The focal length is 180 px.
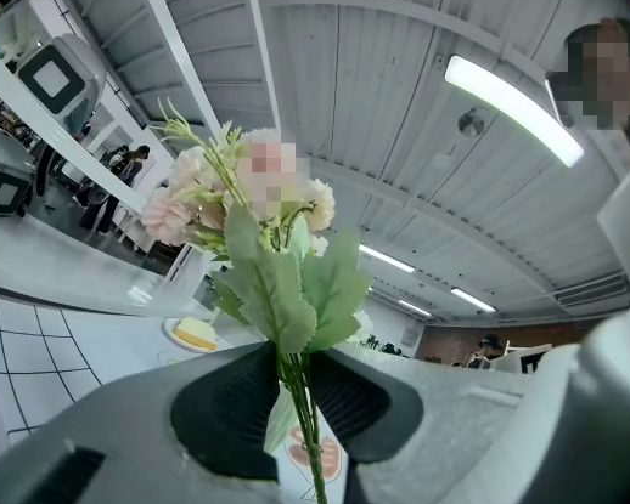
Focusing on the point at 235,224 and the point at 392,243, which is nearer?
the point at 235,224

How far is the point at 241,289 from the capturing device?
0.289 feet

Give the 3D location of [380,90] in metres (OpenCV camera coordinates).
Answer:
(0.637, -1.483, 1.339)

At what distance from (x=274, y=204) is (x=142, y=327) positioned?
1.524 feet

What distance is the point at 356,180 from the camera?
7.754ft

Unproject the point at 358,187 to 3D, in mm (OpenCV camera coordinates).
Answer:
(592, -868, 2399)

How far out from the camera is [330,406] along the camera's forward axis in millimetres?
80

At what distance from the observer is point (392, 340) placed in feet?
14.879

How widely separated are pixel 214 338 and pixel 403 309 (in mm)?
5311

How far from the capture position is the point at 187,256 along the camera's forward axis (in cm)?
146.0

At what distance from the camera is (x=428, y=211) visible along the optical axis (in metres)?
2.230

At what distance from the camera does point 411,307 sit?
4704 millimetres

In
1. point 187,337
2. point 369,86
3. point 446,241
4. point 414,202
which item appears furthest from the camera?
point 446,241

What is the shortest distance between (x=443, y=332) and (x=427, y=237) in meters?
3.835

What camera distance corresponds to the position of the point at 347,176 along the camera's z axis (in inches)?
93.80

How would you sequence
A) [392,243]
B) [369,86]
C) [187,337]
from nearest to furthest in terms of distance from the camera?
[187,337] → [369,86] → [392,243]

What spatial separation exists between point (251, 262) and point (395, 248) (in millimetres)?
3983

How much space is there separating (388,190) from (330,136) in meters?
1.017

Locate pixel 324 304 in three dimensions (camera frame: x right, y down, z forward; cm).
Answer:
(0.5, 2.6, 9.1)

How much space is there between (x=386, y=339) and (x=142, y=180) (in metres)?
7.110

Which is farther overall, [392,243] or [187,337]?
[392,243]

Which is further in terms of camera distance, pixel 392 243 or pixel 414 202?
pixel 392 243

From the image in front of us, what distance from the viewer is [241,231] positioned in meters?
0.086
